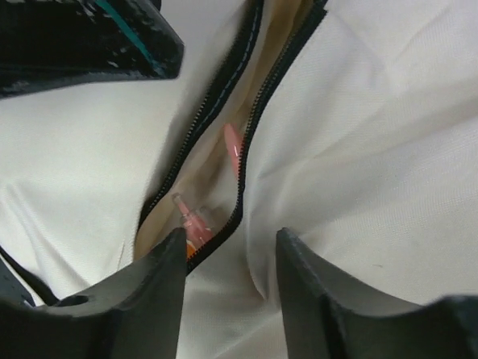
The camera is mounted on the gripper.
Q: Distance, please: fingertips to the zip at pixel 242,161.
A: 3.6 centimetres
